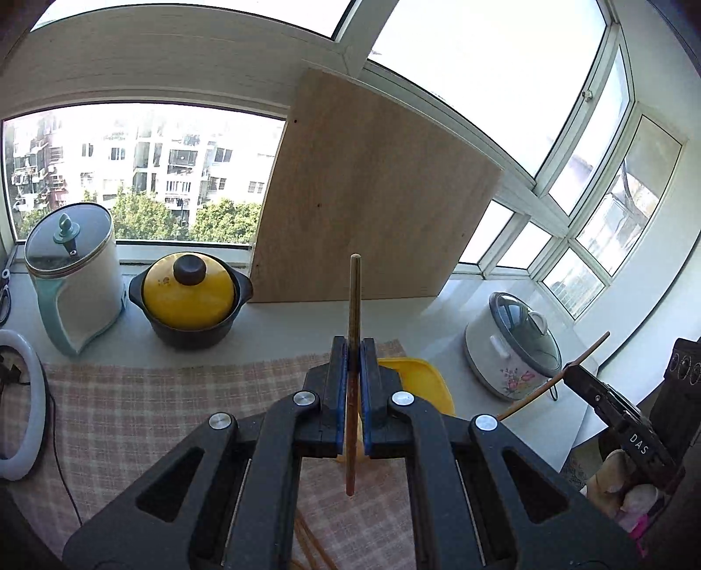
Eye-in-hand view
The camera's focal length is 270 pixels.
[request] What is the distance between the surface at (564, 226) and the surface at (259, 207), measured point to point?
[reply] 1540 millimeters.
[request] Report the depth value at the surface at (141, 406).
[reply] 251 millimeters.
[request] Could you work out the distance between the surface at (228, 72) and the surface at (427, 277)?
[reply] 638 millimeters.
